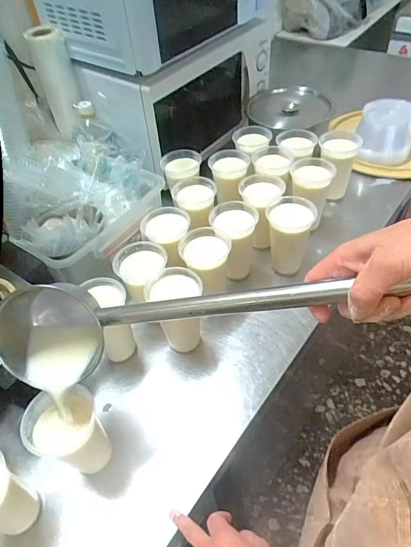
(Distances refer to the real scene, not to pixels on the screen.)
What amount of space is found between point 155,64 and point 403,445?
79.3 centimetres

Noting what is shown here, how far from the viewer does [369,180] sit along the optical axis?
38.08 inches

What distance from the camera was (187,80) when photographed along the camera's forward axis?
86.5 cm

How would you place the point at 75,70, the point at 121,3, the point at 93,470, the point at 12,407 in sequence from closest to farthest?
the point at 93,470
the point at 12,407
the point at 121,3
the point at 75,70

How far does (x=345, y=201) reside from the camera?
924 mm

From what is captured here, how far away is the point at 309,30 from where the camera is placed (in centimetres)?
169.8

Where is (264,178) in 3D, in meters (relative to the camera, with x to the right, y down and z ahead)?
(0.118, -0.191, 0.788)

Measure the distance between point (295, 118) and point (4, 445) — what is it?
2.964ft

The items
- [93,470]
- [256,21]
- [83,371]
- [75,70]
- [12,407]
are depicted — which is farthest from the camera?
[256,21]

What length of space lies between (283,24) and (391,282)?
5.777 ft

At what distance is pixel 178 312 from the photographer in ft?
1.312

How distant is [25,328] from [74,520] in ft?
0.923

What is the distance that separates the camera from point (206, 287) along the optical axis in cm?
77.5

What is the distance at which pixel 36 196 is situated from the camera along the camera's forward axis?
0.776 m

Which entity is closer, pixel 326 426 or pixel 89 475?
pixel 89 475

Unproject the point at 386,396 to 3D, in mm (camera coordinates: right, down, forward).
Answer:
(655, 448, 1424)

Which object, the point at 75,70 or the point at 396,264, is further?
the point at 75,70

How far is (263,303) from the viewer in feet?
1.183

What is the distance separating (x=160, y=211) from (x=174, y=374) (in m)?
0.298

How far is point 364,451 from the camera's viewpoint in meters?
0.390

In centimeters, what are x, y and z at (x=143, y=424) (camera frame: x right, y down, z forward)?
(-10.3, 25.1, 65.2)

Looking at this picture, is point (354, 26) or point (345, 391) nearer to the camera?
point (345, 391)

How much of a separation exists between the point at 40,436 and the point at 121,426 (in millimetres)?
187
